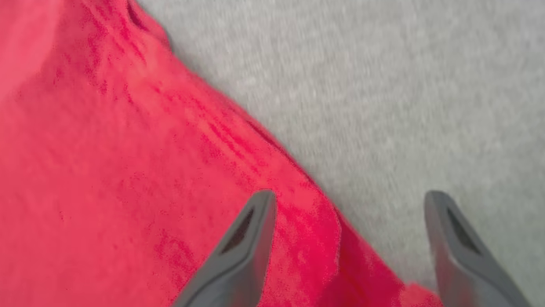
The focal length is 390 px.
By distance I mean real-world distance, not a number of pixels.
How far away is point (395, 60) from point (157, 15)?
108 mm

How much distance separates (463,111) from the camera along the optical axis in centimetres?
12.2

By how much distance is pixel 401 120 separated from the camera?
0.434ft

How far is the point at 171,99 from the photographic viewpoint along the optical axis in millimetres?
161

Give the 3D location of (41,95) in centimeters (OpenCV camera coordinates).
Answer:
(-10.0, -2.5, 18.8)

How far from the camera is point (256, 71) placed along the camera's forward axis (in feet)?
0.528

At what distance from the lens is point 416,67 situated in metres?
0.132

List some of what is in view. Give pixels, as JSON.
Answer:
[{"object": "garment", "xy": [42, 215]}]

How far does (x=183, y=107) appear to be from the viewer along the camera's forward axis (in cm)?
15.9

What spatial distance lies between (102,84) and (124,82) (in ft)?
0.038

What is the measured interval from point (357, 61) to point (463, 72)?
0.126 ft

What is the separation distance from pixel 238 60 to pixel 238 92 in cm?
1.3

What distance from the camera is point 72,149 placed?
179 millimetres

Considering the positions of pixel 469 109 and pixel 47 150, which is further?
pixel 47 150

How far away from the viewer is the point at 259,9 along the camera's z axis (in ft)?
0.531

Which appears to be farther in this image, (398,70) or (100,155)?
(100,155)

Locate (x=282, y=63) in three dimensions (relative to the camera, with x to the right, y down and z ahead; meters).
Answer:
(0.004, -0.036, 0.156)
